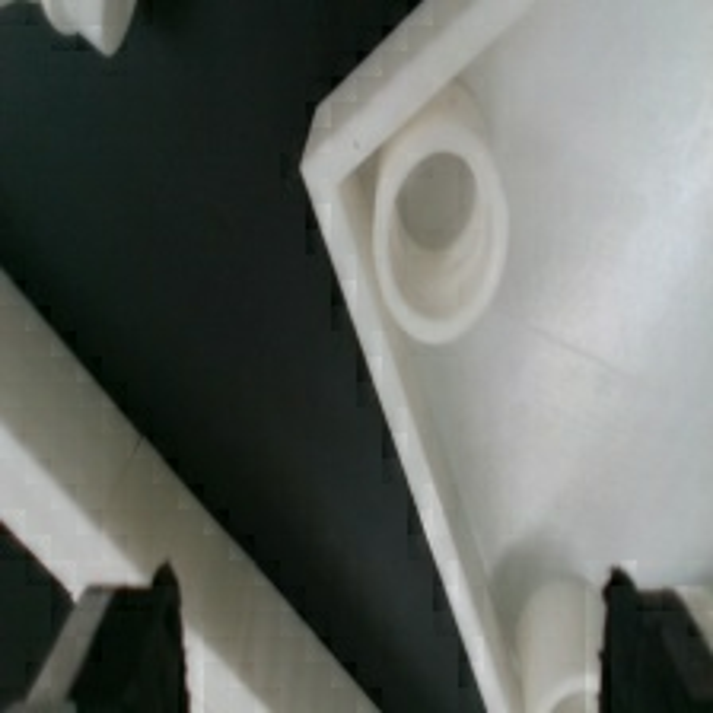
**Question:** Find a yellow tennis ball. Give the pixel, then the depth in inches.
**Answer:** not visible

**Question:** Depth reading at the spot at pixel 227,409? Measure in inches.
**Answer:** 7.1 inches

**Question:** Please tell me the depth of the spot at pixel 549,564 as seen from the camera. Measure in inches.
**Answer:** 7.5 inches

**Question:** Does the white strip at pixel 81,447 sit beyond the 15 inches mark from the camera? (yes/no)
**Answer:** no

